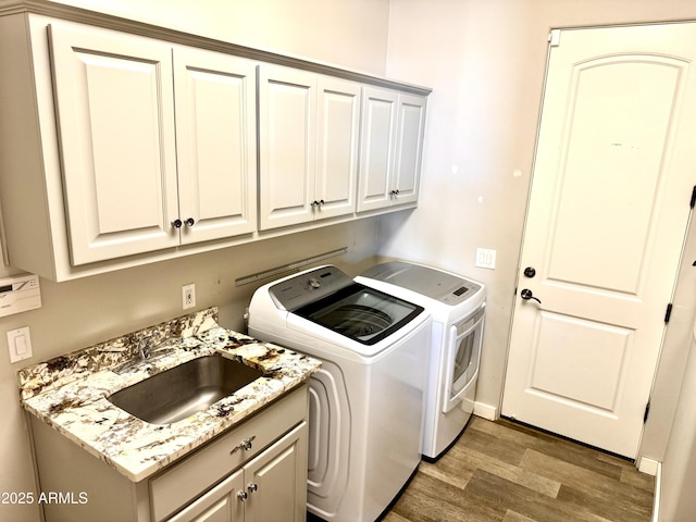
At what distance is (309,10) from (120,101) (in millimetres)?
1427

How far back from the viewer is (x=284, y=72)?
1.81 meters

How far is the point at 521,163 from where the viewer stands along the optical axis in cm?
271

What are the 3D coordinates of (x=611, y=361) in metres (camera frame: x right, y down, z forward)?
(1.52, 0.58, 2.65)

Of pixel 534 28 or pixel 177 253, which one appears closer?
pixel 177 253

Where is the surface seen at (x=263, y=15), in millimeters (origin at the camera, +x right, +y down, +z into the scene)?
(-387, -1125, 2105)

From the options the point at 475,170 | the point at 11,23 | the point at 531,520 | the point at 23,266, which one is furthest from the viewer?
the point at 475,170

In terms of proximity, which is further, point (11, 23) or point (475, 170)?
point (475, 170)

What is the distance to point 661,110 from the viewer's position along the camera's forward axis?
2.31m

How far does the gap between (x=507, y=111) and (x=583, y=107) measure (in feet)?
1.32

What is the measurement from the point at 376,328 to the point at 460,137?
4.62ft

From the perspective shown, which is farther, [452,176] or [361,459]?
[452,176]

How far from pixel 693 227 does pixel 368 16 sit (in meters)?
2.14

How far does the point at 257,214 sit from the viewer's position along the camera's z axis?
1842mm

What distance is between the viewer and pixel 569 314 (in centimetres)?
273

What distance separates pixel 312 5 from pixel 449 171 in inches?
49.4

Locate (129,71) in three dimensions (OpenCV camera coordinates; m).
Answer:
(-0.62, -0.54, 1.31)

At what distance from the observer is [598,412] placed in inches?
108

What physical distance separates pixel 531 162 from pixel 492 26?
2.68ft

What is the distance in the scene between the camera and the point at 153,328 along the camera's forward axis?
1.87 metres

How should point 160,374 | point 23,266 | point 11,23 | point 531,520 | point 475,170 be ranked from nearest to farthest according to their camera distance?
point 11,23, point 23,266, point 160,374, point 531,520, point 475,170

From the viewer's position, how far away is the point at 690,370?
2.10 metres

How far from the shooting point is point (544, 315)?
2805 mm
